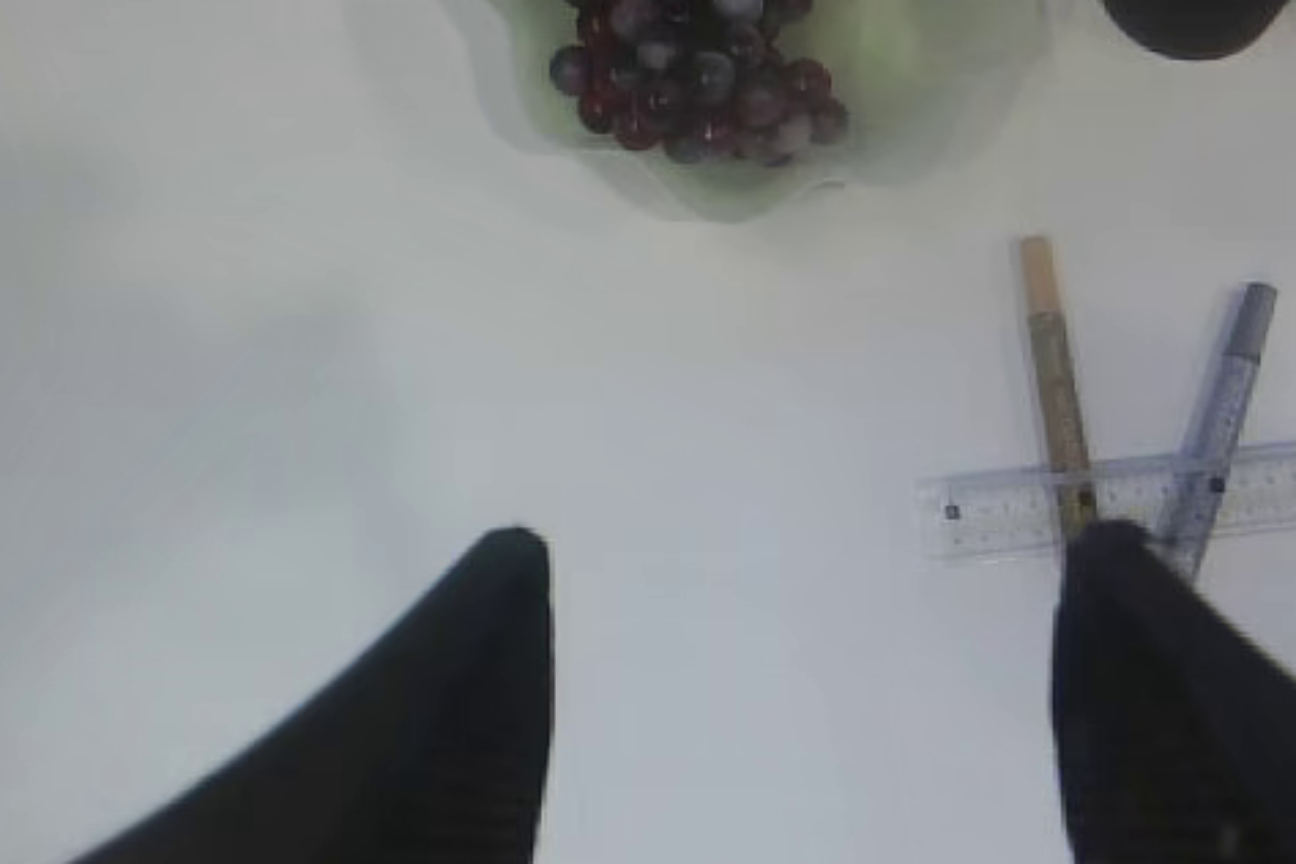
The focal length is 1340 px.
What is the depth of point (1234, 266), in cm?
54.0
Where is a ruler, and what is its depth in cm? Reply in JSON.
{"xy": [977, 515], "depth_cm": 49.7}
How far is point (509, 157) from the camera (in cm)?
53.9
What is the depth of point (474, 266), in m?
0.522
